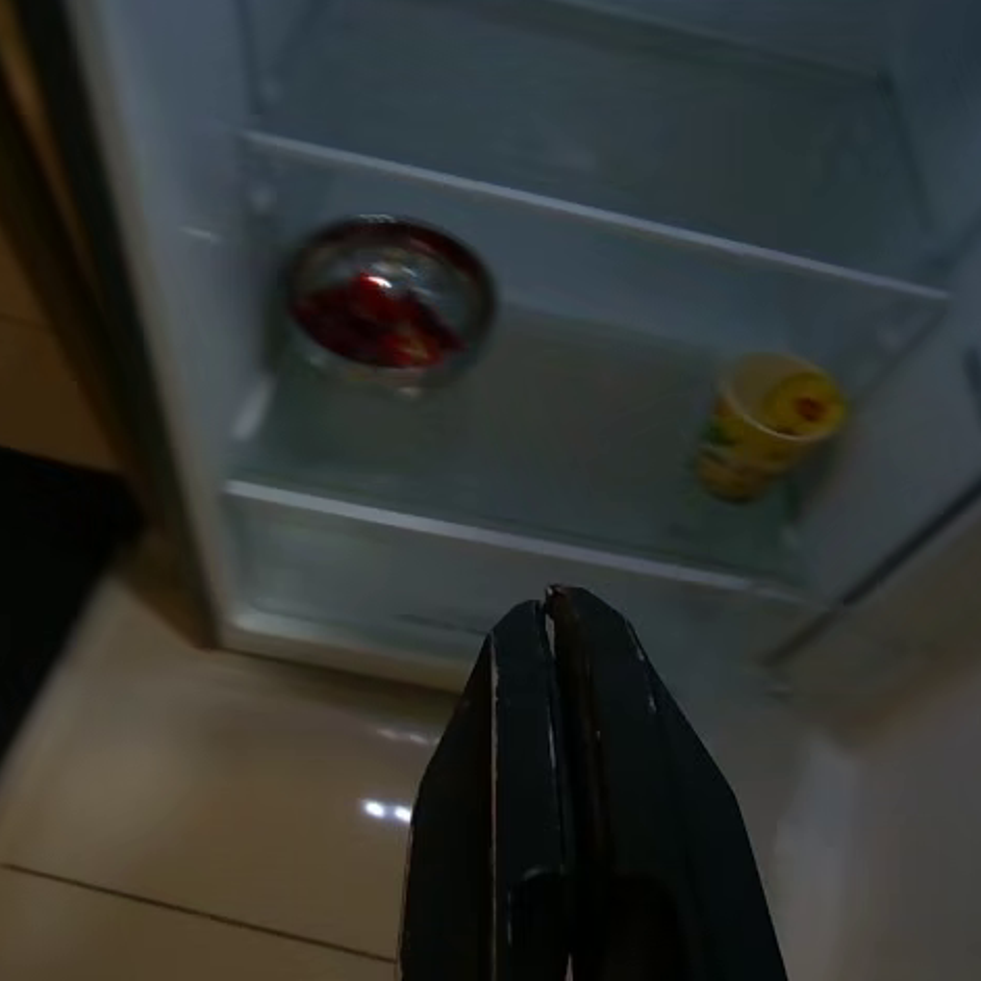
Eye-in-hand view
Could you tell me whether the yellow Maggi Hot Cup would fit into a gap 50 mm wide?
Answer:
No
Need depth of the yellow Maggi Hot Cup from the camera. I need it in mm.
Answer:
~597 mm
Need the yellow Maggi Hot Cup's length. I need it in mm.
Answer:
~110 mm
